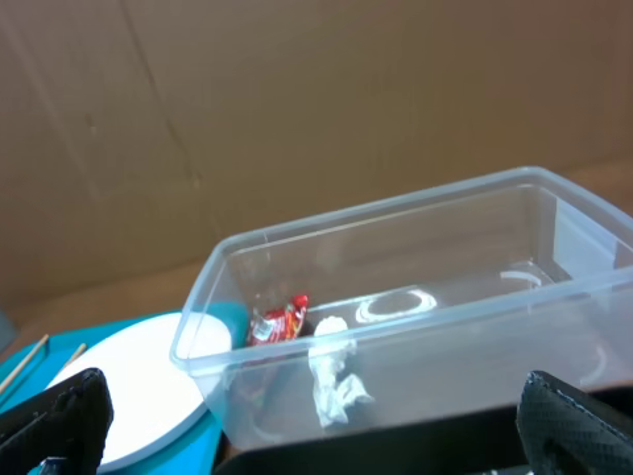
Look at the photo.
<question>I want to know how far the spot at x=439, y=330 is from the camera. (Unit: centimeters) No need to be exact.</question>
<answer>26 centimeters</answer>
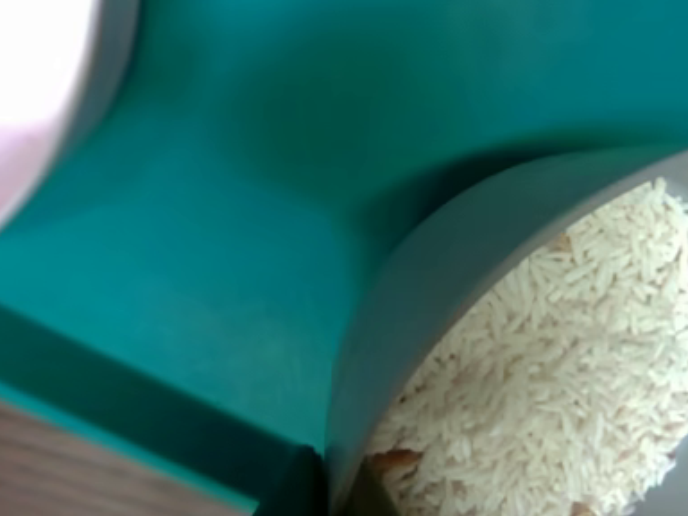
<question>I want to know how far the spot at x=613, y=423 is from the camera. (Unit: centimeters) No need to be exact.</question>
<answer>14 centimeters</answer>
